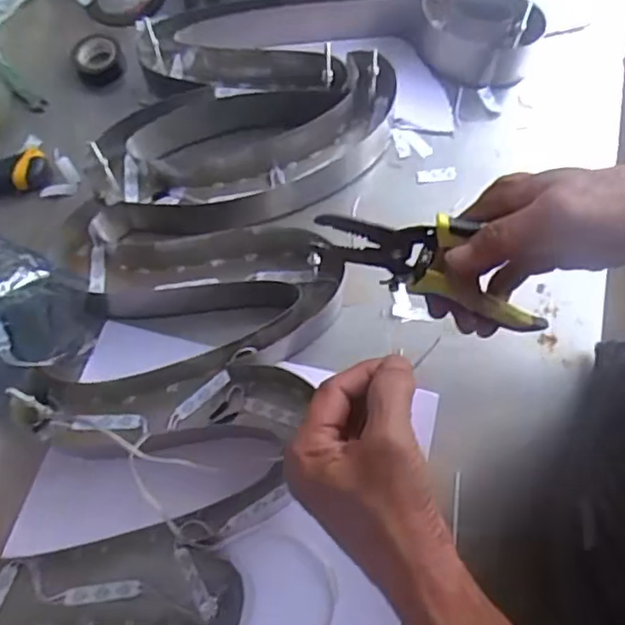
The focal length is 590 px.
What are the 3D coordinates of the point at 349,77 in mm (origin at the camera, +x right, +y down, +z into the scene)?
(38, -239, 603)

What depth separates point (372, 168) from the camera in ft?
2.03

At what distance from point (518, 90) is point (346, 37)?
203 millimetres

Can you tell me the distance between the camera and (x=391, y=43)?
2.218 ft

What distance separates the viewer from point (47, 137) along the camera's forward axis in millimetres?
682

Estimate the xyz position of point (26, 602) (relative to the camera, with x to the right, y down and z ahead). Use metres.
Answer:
(-0.225, 0.229, 0.468)

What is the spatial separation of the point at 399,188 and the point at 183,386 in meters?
0.29

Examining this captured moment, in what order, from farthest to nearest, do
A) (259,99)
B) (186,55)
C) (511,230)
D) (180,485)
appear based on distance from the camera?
(186,55) → (259,99) → (180,485) → (511,230)

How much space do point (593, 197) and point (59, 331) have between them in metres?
0.46

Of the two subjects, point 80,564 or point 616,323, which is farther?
point 616,323

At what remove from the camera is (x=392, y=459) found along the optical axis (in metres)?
0.29

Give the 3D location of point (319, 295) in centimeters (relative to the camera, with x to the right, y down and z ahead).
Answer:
(0.7, -1.6, 55.3)

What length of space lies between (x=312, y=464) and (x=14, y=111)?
57.6 centimetres

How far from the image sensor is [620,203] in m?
0.31

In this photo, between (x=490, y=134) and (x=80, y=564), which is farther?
(x=490, y=134)

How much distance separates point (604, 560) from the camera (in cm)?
30.8

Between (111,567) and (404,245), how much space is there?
351mm

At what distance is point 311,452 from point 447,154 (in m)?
0.42

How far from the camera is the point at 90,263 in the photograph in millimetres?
591

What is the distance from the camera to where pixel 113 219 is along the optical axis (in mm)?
565

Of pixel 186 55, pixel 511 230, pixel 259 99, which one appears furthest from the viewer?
pixel 186 55

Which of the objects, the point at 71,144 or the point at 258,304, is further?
the point at 71,144

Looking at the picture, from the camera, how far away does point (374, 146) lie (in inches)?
24.54
